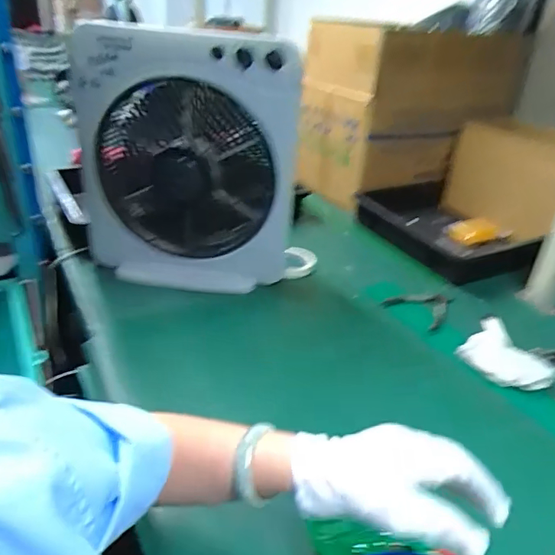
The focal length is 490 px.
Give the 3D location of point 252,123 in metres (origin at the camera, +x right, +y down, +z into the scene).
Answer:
(-0.038, -0.236, 0.745)

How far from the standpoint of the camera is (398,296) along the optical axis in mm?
908

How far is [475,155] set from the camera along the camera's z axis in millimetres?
1207

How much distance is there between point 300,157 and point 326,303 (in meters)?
0.552

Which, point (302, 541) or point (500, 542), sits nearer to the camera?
point (302, 541)

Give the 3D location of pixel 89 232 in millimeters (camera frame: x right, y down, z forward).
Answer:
(-349, -83, 901)

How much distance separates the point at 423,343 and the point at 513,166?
64.2cm

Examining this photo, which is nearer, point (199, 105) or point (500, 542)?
point (500, 542)

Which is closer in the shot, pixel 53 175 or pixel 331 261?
pixel 53 175

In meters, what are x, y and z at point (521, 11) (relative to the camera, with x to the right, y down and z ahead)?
(0.561, -0.610, 1.118)

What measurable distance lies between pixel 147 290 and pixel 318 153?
62.3cm

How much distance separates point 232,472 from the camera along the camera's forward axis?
0.420 metres

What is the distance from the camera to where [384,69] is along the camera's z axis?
1036 millimetres

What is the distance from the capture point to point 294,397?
0.775 meters

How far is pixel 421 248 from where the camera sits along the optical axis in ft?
3.312

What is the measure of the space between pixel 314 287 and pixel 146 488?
0.602 meters

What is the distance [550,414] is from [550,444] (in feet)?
0.183

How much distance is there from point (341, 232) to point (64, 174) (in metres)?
0.579

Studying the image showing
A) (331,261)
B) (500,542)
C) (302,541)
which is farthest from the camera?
(331,261)

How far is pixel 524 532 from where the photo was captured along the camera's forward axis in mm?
556

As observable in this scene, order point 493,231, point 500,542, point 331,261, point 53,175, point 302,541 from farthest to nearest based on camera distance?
point 493,231, point 331,261, point 53,175, point 500,542, point 302,541

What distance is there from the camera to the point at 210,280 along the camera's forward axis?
890 mm

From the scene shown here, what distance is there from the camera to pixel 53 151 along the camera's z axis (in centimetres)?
82.4
